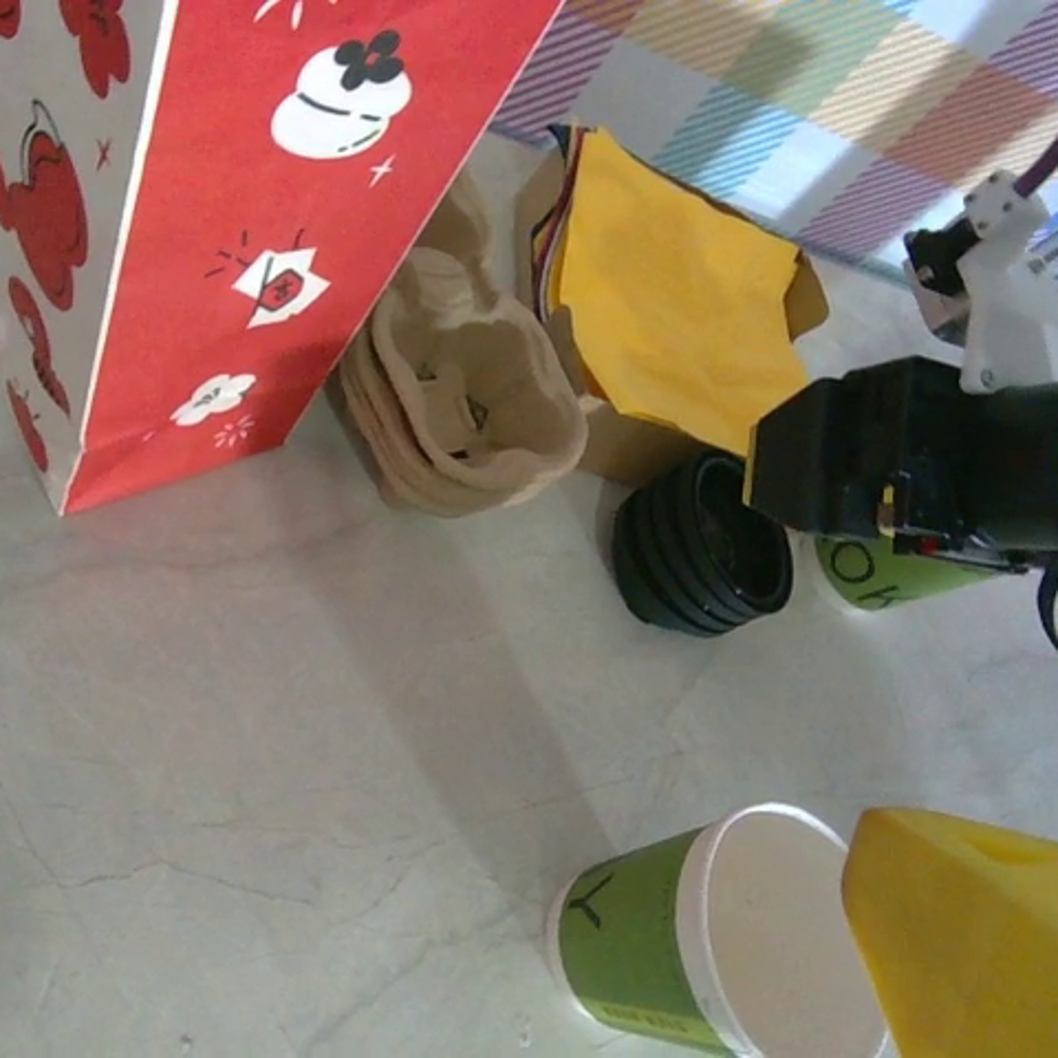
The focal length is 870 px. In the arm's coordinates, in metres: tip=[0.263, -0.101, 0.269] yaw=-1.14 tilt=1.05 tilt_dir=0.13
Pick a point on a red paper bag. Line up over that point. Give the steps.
Red paper bag: pixel (179, 197)
Where the gripper would land: (68, 973)
Gap right in the image ~ -0.028 m, ignoring height (the point only appears right of the landing spot because of the viewpoint)
Gap up in the image ~ 0.169 m
Image right, in the arm's axes = (cos(yaw), sin(yaw)) = (cos(-1.14), sin(-1.14)) = (0.418, -0.909)
Image up, in the arm's axes = (-sin(yaw), cos(yaw)) = (0.909, 0.418)
Move = gap right * image right + gap up * image up = -0.028 * (0.418, -0.909) + 0.169 * (0.909, 0.418) = (0.142, 0.096) m
New position = tip + move = (0.263, -0.101) + (0.142, 0.096) = (0.405, -0.005) m
Distance to move = sqrt(0.142**2 + 0.096**2) = 0.171 m
Already lined up (within 0.02 m)? 0.171 >= 0.02, so no
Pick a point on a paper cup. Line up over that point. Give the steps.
Paper cup: pixel (653, 964)
Where the gripper would land: (68, 973)
Gap right in the image ~ 0.180 m
Gap up in the image ~ 0.002 m
Image right, in the arm's axes = (cos(yaw), sin(yaw)) = (cos(-1.14), sin(-1.14)) = (0.418, -0.909)
Image up, in the arm's axes = (-sin(yaw), cos(yaw)) = (0.909, 0.418)
Move = gap right * image right + gap up * image up = 0.180 * (0.418, -0.909) + 0.002 * (0.909, 0.418) = (0.077, -0.163) m
New position = tip + move = (0.263, -0.101) + (0.077, -0.163) = (0.340, -0.264) m
Distance to move = sqrt(0.077**2 + (-0.163)**2) = 0.180 m
Already lined up (within 0.02 m)? 0.180 >= 0.02, so no
